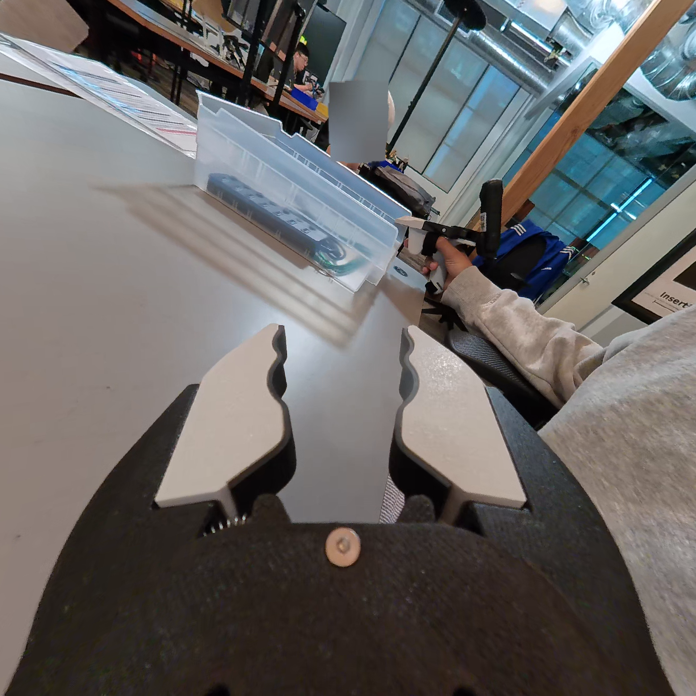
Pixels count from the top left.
Input: Please tell me the depth of point column 360, row 239 as seen from the camera.
Output: 37.0 centimetres.
Input: What distance separates point column 58, row 525 from the camera?
Output: 11.5 centimetres.
Input: Measure how far point column 360, row 239 and point column 263, row 152 are from each other.
Output: 15.0 centimetres.
Input: How far is point column 110, row 386 from point column 58, row 525?
Output: 6.9 centimetres.
Input: What distance is there between point column 660, row 610 and point column 107, row 341?
Output: 34.8 centimetres.
